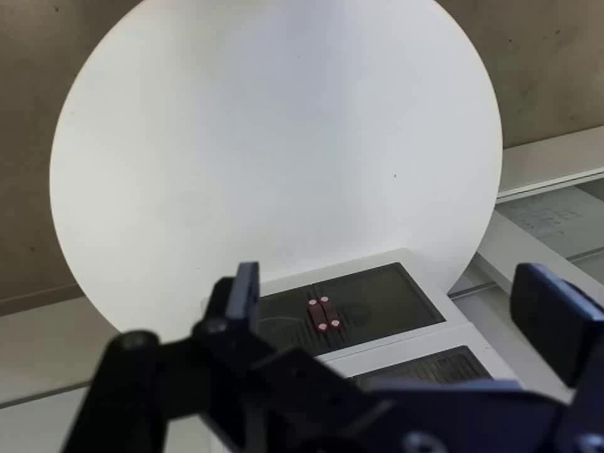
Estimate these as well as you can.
0.06m: is the surface at [196, 367] farther than that from the camera? True or false?
true
Which is closest to the camera between the round white table near [271, 138] and the surface at [296, 380]?
The surface at [296, 380], it seems.
Along the camera's viewing axis, how much farther is the surface at [520, 202] than the surface at [220, 221]? Measure in m.
I'd say 0.910m.
The round white table near [271, 138] from the surface at [220, 221], distance? Measure in m.
It comes to 0.202m.
The surface at [497, 372] is how far from the camera? Measure in m.
Estimated at 0.719m.
So how far is the surface at [196, 367] from the surface at [497, 372]? Measure in m.
Somewhere around 0.719m.
For my depth test, please say which of the surface at [458, 100] and the surface at [592, 38] is the farther object.
It would be the surface at [592, 38].
